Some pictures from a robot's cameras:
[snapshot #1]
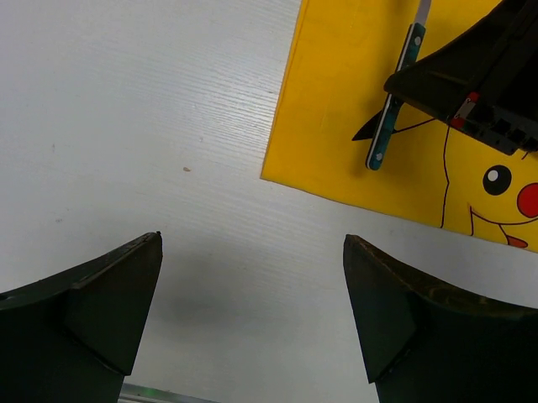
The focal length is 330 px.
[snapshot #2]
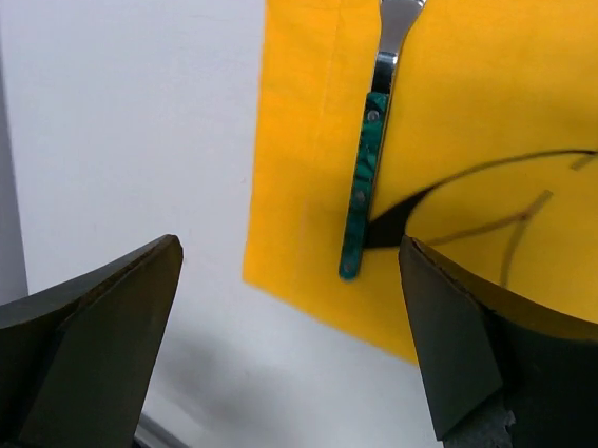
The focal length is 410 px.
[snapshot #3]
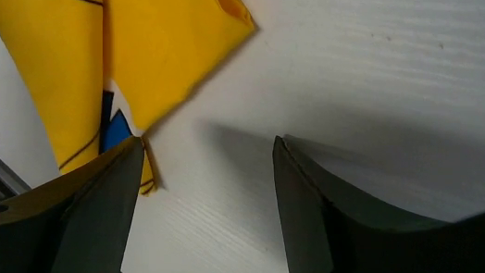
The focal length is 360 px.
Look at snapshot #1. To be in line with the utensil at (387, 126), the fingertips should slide 10.4 cm right.
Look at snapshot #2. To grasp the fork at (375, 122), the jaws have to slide right.
